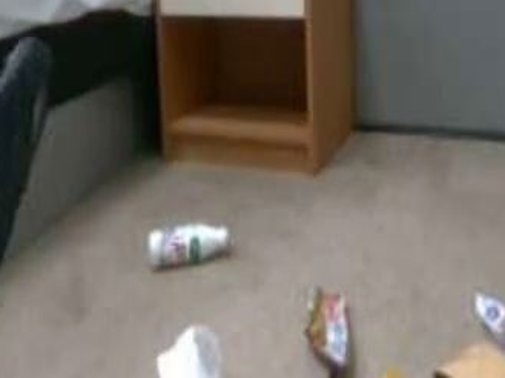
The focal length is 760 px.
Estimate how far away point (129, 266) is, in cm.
129.4
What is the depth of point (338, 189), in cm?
156.3
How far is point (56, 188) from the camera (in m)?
1.465
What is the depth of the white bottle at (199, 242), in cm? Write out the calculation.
True size: about 13.9 cm
Edge pixels: (147, 249), (230, 239)
Size in pixels = sqrt((230 - 147)^2 + (249 - 239)^2) = 84 px
Distance = focal length * true size / size in pixels = 760 * 13.9 / 84 = 125.8 cm
